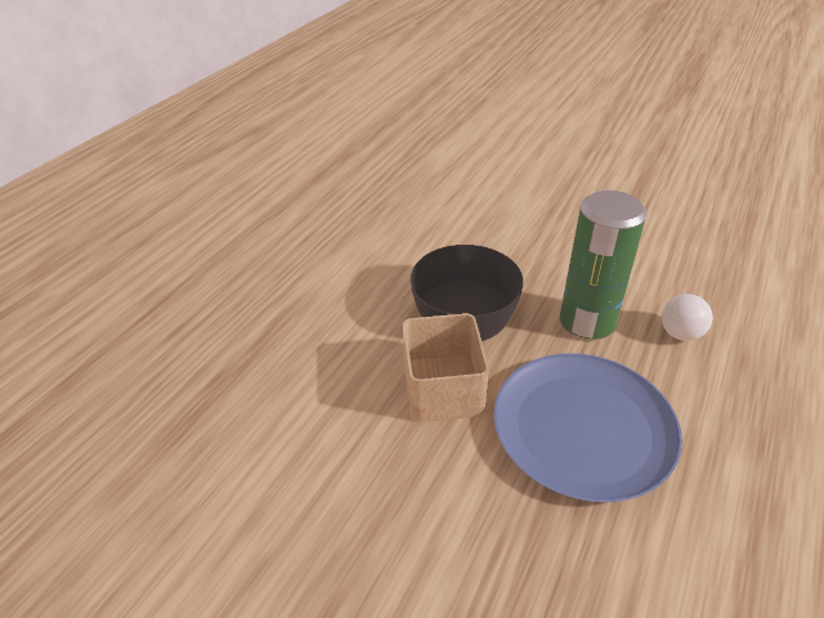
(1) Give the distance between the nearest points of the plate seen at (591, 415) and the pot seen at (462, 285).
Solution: About 1.8 inches.
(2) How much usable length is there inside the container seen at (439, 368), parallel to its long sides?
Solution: About 2.6 inches.
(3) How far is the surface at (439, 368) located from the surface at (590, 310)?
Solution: About 5.7 inches.
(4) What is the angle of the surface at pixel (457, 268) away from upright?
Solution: About 15 deg.
